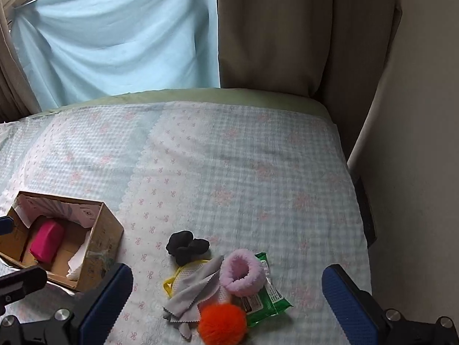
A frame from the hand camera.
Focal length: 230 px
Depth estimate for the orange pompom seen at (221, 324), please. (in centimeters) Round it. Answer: 28
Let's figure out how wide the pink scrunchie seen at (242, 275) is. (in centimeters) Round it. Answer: 7
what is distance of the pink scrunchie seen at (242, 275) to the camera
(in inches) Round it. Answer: 13
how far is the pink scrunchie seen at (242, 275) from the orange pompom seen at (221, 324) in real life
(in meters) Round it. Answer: 0.08
